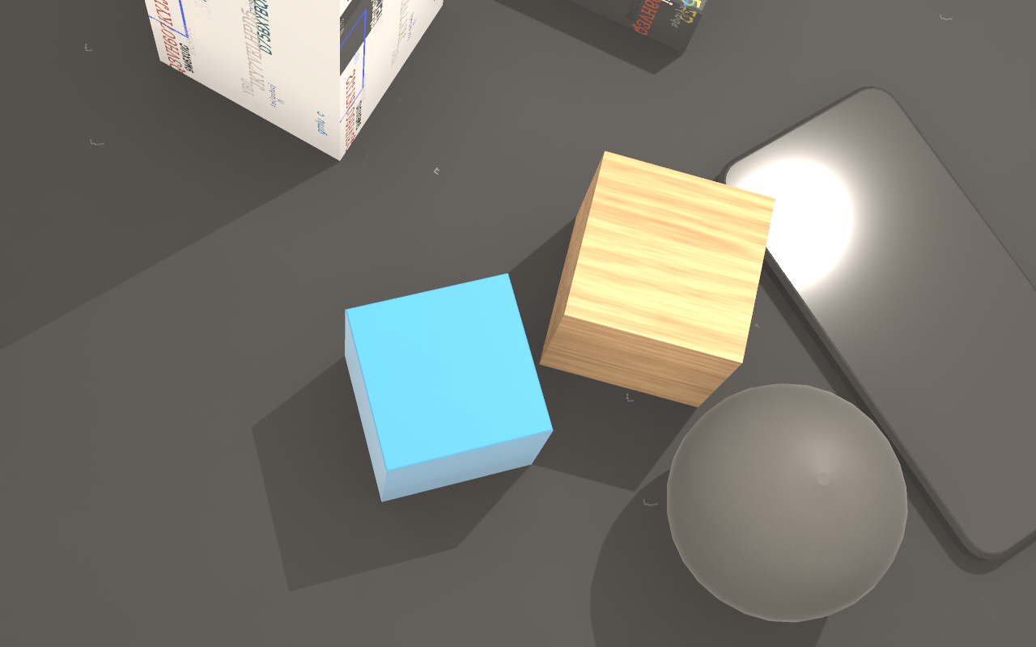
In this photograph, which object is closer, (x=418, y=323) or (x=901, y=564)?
(x=418, y=323)

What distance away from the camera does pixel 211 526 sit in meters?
0.411

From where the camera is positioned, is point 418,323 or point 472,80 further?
point 472,80

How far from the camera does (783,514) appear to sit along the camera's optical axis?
0.366 m

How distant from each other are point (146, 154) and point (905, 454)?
0.253 metres

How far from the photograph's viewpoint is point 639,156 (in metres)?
0.462

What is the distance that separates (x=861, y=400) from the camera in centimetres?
44.1

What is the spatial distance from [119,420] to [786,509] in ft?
0.639

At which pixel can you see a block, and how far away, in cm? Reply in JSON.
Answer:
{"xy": [445, 386], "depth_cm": 38.3}

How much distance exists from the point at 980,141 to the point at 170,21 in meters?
0.269

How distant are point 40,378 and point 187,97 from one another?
0.100 m

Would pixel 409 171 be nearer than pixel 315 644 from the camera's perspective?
No

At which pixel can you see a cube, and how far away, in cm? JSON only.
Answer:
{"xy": [659, 281], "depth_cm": 39.5}

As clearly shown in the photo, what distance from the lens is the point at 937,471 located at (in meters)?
0.434

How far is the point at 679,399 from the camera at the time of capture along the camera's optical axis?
0.436 metres

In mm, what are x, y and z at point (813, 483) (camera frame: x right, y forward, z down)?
(77, 367, 41)

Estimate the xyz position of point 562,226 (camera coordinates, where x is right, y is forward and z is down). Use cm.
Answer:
(1.4, 45.2, -3.1)

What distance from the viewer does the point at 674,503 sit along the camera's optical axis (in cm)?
39.0

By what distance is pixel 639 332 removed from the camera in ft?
1.278
